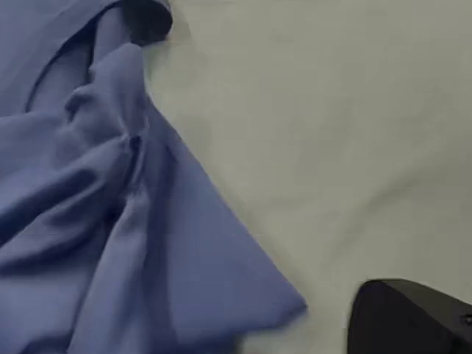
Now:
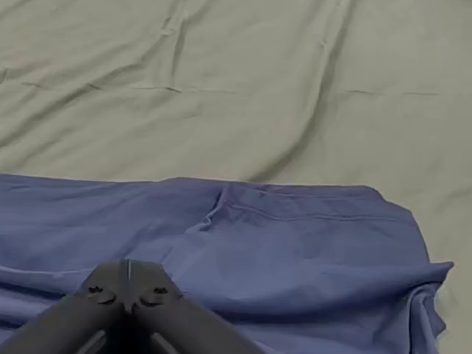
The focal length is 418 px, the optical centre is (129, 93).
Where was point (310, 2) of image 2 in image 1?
out of view
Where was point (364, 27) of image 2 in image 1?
out of view
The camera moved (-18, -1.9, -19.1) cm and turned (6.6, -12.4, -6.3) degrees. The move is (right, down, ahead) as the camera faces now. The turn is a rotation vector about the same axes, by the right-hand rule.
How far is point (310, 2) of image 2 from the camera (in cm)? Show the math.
In image 1: out of view, so can't triangulate
Depth by eye ≈ 63.5 cm
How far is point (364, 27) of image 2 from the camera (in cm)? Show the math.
In image 1: out of view, so can't triangulate
Depth by eye ≈ 56.4 cm
